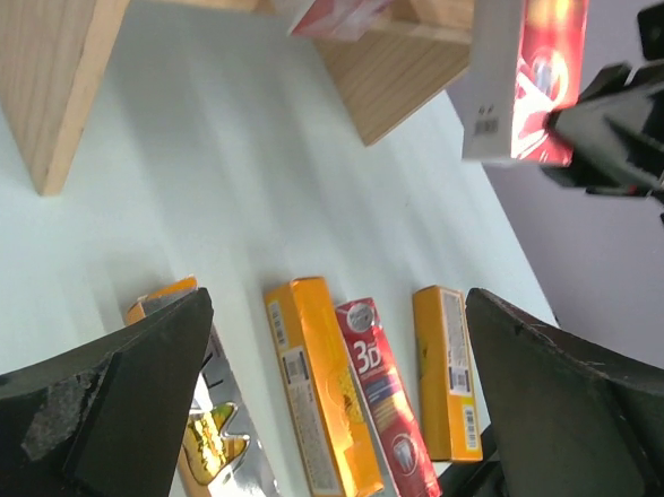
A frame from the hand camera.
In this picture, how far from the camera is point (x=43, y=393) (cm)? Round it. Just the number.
7
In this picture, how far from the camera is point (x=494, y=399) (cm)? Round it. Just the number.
12
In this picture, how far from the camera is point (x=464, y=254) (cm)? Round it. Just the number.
65
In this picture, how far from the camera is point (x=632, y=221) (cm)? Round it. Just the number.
70
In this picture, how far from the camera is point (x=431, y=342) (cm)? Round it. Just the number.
50
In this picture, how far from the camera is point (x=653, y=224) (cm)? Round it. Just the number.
68
